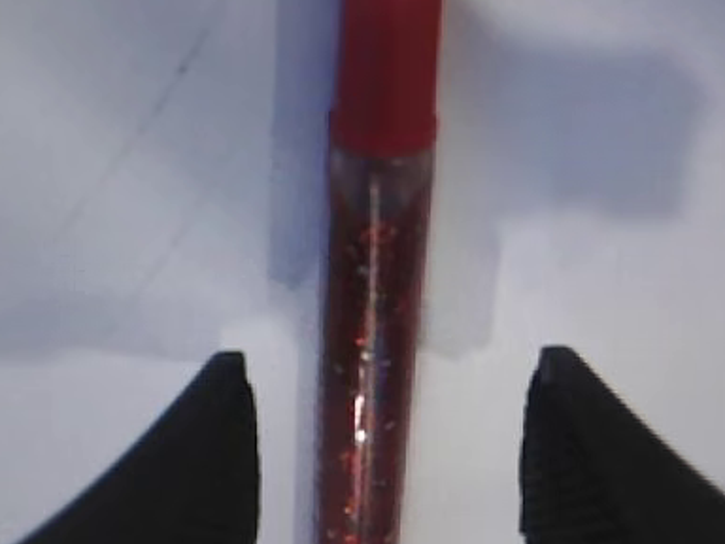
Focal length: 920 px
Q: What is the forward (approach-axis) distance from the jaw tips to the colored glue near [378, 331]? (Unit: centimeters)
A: roughly 0.9 centimeters
